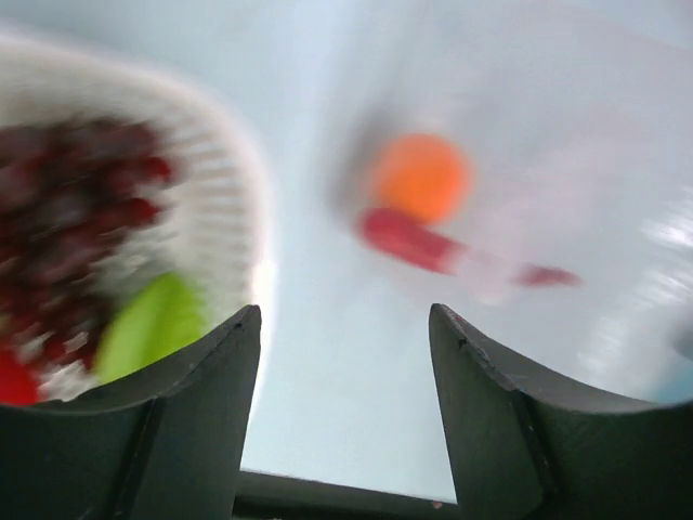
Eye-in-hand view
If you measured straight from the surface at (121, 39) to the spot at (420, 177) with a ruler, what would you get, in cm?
26.5 centimeters
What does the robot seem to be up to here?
Apparently picking up or sorting produce-like items
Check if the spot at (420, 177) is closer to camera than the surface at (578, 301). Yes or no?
Yes
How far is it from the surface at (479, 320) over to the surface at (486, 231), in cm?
10.6 centimeters
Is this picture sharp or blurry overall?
Mostly blurry, except the gripper
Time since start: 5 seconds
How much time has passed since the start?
5 seconds have passed since the start.
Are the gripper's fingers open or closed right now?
Open
